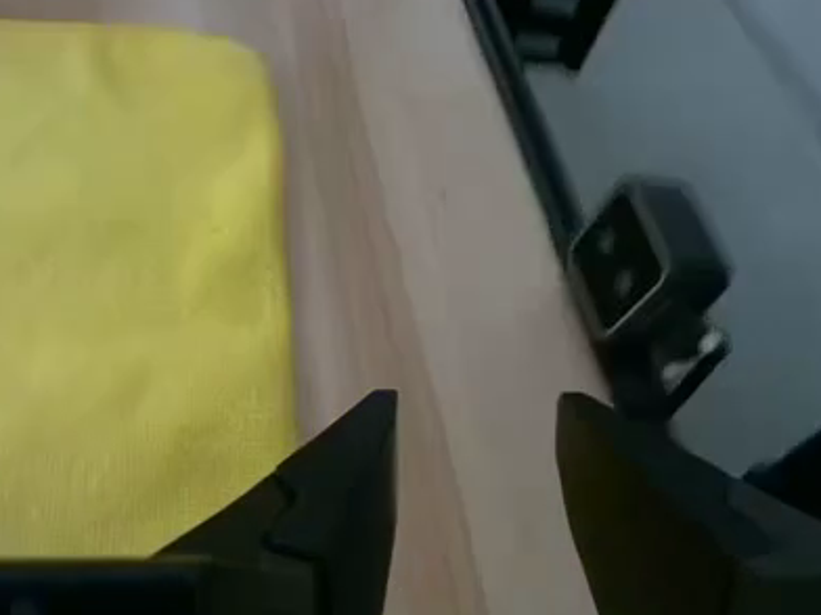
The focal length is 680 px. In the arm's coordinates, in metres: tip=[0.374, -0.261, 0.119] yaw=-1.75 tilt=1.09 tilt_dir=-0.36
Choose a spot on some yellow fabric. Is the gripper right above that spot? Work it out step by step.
Yellow fabric: pixel (19, 316)
Going straight down, the gripper lands at: (336, 608)
Error right in the picture ≈ -0.105 m
Error up in the picture ≈ 0.075 m
Picture right, in the arm's axes = (cos(yaw), sin(yaw)) = (cos(-1.75), sin(-1.75)) = (-0.178, -0.984)
Picture up, in the arm's axes = (-sin(yaw), cos(yaw)) = (0.984, -0.178)
Move = error right × picture right + error up × picture up = -0.105 × (-0.178, -0.984) + 0.075 × (0.984, -0.178) = (0.092, 0.090) m
Goal = tip + move = (0.374, -0.261) + (0.092, 0.090) = (0.466, -0.171) m
Length of the move = √(0.092² + 0.090²) = 0.129 m
Lined up (within 0.02 m)? 0.129 ≥ 0.02, so no
